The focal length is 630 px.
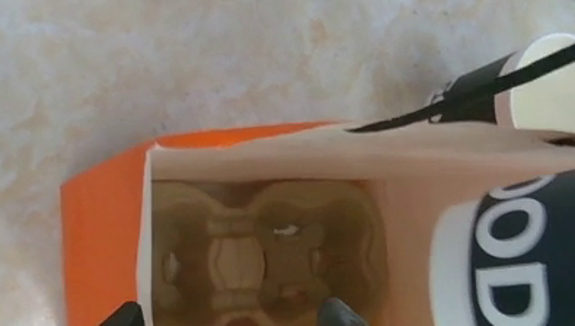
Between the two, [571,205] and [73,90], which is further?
[73,90]

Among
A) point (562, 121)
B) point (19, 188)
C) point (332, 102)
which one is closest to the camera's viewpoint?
point (19, 188)

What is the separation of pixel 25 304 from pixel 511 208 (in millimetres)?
317

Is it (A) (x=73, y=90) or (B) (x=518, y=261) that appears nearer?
(B) (x=518, y=261)

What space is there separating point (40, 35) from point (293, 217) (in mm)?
202

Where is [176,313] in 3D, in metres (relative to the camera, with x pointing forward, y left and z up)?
(0.390, 0.071, -0.096)

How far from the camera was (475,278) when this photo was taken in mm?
178

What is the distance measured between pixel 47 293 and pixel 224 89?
0.18 m

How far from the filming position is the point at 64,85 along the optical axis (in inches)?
15.94

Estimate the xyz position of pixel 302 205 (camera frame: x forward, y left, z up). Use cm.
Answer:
(42.7, -0.9, -2.9)

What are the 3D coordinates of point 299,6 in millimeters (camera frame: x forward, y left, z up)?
(480, -7, 114)

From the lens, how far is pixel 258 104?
0.46 metres

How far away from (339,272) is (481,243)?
10.45 inches

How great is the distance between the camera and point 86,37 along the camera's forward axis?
0.41 metres

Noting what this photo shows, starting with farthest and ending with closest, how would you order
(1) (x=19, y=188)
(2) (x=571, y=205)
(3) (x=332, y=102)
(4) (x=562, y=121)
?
(3) (x=332, y=102), (4) (x=562, y=121), (1) (x=19, y=188), (2) (x=571, y=205)

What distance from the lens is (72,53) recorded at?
0.41 metres

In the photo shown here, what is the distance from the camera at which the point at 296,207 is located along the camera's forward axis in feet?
1.40

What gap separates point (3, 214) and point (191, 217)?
0.391 feet

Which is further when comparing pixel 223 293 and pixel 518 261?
pixel 223 293

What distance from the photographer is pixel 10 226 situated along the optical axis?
1.261 feet

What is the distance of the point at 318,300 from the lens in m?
0.43

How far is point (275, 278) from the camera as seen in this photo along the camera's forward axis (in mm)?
413
